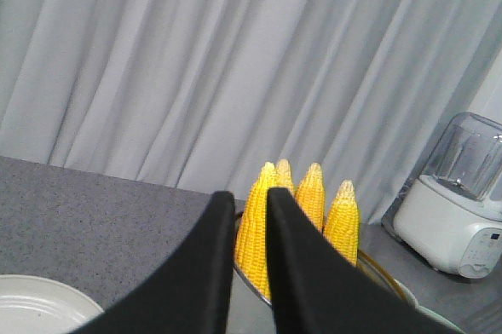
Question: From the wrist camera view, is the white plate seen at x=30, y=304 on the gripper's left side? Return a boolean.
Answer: True

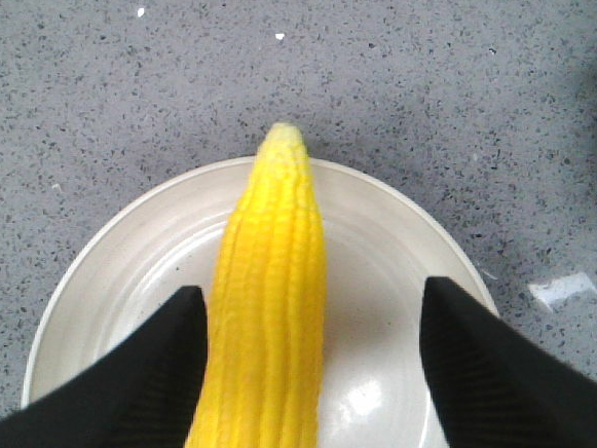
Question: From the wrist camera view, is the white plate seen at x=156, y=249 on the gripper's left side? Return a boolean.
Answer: True

